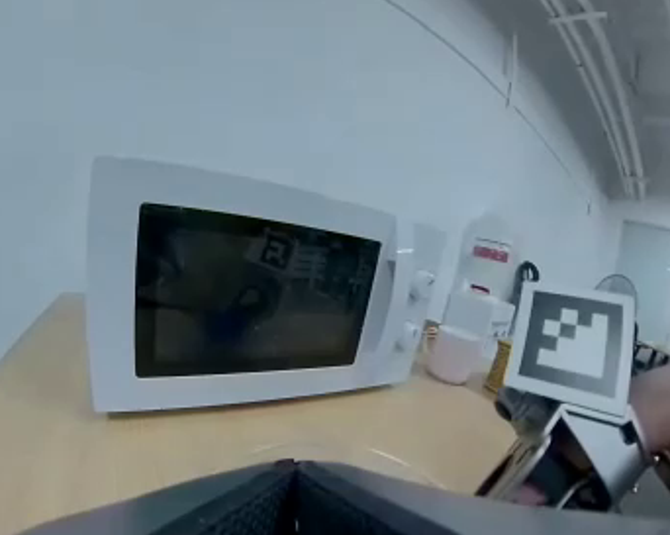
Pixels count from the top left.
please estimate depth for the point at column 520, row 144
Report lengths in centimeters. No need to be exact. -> 203 cm
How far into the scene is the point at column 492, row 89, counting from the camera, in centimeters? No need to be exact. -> 178 cm
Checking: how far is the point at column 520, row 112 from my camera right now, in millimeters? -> 2017 mm
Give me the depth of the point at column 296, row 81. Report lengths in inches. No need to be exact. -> 42 in
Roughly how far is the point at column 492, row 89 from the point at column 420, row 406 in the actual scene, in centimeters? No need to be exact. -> 217 cm
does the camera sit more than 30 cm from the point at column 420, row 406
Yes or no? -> yes
